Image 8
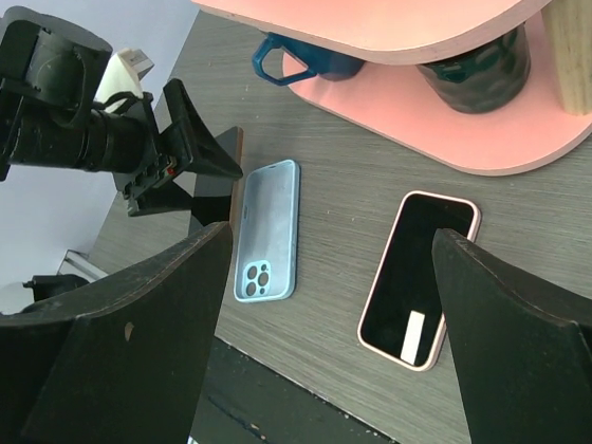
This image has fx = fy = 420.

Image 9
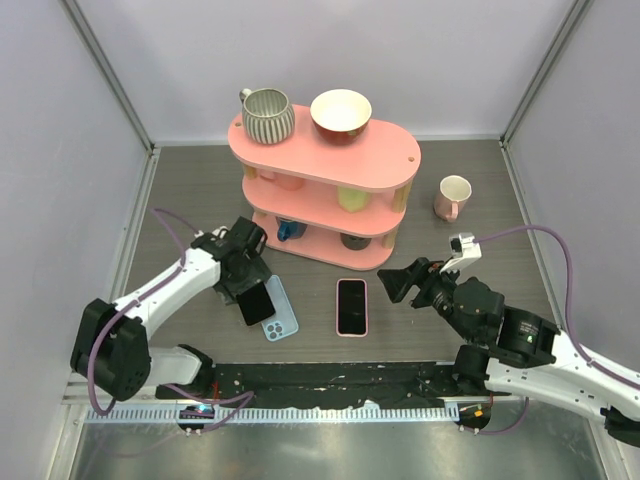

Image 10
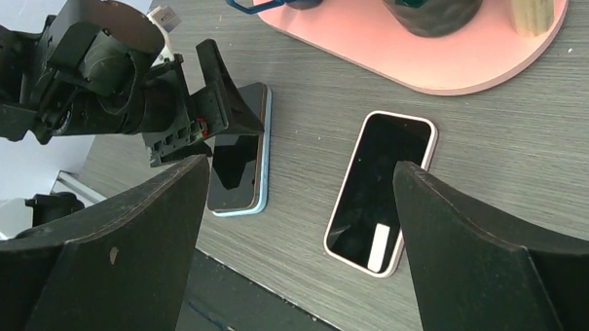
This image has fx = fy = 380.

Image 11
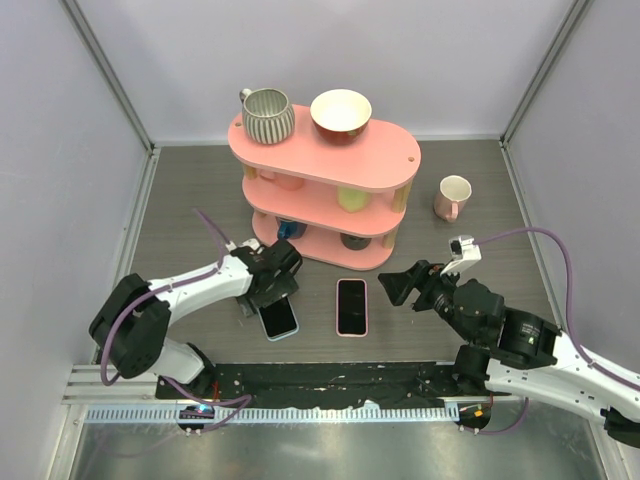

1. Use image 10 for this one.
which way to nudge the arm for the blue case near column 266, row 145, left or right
left
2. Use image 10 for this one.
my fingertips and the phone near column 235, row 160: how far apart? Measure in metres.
roughly 0.330 m
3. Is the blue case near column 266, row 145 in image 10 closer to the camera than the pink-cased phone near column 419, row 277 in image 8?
no
